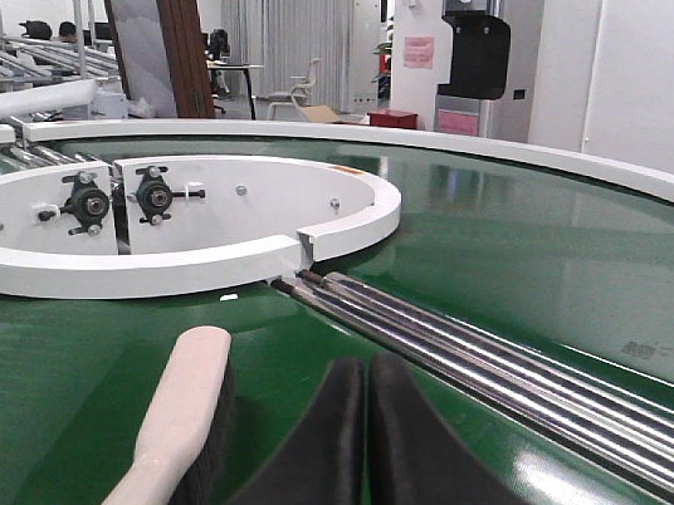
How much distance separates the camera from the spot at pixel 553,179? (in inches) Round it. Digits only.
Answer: 49
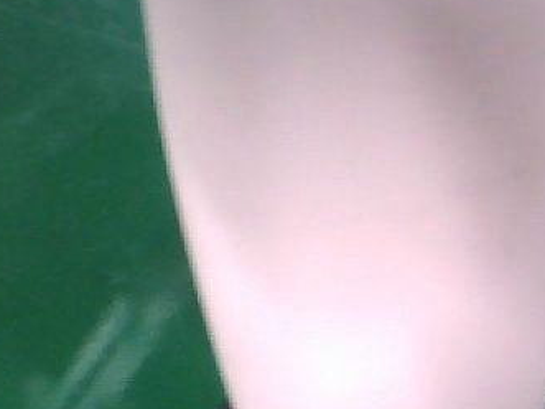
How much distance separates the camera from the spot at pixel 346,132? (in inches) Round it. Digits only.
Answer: 3
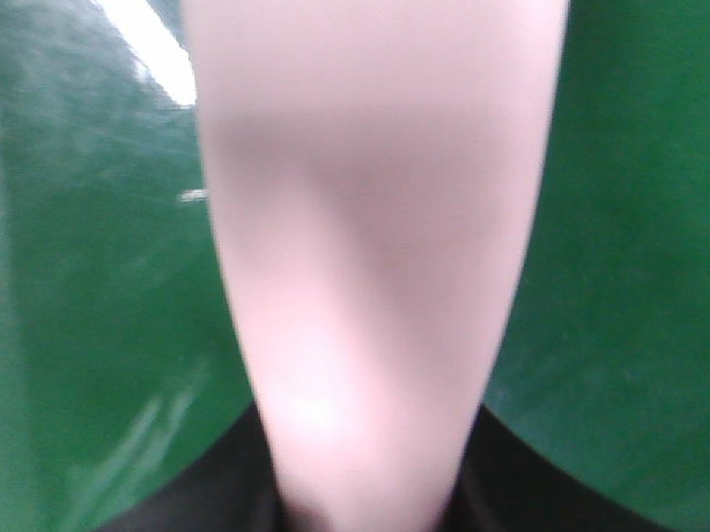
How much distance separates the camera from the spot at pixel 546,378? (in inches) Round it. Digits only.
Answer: 8
